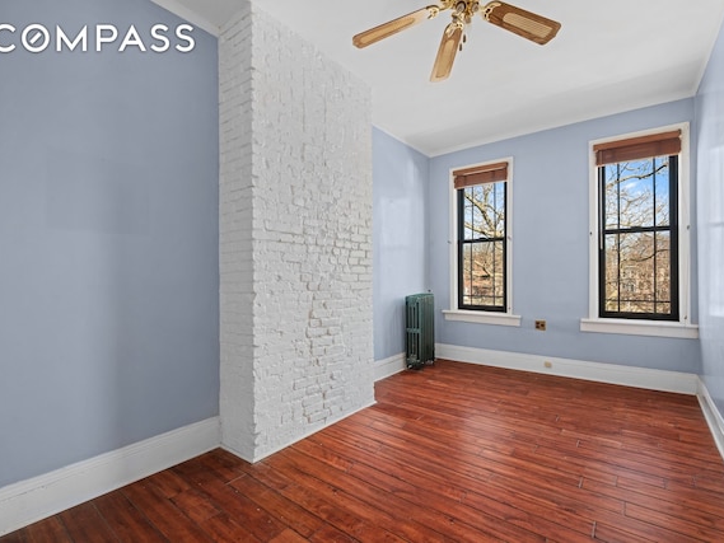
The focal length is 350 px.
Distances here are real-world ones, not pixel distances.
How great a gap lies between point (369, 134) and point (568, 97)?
194 cm

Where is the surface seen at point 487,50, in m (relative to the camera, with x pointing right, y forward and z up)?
(0.95, 2.63, 1.67)

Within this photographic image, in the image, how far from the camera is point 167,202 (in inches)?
86.5

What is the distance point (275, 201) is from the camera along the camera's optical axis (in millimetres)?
2358

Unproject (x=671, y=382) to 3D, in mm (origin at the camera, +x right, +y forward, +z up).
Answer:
(2894, 3200, -1035)

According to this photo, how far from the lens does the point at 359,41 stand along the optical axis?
2.08 m

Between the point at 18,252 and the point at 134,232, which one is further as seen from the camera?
the point at 134,232

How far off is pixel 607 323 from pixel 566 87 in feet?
7.62

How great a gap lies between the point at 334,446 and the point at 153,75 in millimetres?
2586

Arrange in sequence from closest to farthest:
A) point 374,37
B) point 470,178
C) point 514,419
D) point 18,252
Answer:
point 18,252
point 374,37
point 514,419
point 470,178

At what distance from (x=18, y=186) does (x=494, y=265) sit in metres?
4.23

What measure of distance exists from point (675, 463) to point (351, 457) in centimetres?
194

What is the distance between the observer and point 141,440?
2.06 m

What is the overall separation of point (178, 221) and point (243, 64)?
1.09m

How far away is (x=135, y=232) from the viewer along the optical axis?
207 cm

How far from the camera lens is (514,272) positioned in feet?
13.5

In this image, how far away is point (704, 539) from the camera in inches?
57.1

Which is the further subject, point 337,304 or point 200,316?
point 337,304

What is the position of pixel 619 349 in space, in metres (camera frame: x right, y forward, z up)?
(2.59, 3.46, -0.78)

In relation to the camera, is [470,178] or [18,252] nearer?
[18,252]

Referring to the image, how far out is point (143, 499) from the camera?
72.7 inches

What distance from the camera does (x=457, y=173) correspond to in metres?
4.56

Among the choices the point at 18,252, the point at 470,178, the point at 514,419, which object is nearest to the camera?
the point at 18,252
